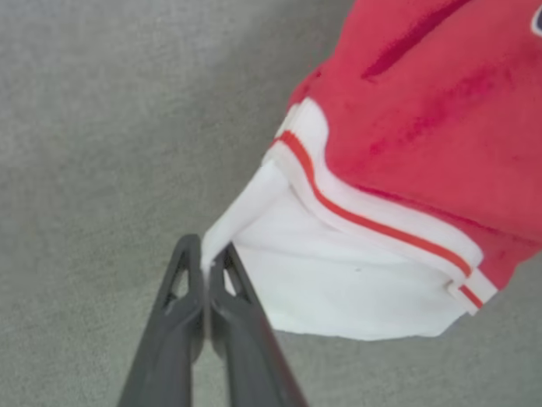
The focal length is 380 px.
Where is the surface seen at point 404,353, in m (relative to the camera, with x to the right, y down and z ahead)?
(0.065, 0.074, 0.201)

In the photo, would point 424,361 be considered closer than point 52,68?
No

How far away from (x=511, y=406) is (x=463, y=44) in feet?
0.619

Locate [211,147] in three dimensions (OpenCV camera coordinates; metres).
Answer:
(-0.027, -0.025, 0.174)

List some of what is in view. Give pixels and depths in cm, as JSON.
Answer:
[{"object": "garment", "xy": [490, 113], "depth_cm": 15.2}]

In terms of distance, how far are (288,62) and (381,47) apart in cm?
4.6

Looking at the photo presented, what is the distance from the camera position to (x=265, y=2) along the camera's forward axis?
178 millimetres

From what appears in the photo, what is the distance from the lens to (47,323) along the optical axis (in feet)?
0.543

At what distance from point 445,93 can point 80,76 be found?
0.155 meters

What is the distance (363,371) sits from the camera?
19.8 centimetres

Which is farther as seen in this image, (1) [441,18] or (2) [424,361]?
(2) [424,361]

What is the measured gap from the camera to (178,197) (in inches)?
6.79

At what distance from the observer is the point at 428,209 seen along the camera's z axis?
0.510 ft

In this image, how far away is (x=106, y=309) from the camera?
0.170 m

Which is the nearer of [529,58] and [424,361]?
[529,58]

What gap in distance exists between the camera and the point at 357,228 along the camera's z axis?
0.151m

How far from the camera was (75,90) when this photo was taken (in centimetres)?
16.6

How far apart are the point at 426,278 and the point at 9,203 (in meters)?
0.187
